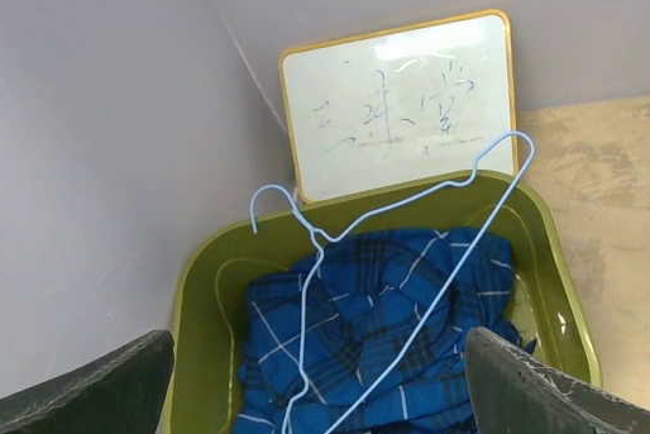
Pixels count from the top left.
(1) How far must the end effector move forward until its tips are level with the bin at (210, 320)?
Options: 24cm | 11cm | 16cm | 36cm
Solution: 24cm
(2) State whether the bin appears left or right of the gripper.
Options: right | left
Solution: left
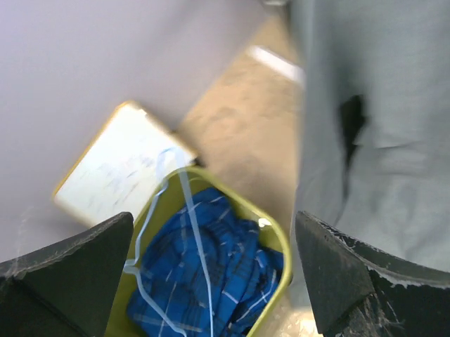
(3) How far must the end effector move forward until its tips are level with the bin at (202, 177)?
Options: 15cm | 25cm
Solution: 25cm
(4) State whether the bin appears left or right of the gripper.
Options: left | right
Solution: left
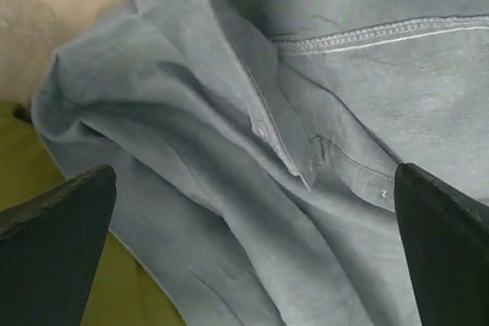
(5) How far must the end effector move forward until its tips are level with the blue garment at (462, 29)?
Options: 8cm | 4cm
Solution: 8cm
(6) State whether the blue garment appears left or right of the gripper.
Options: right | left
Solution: right
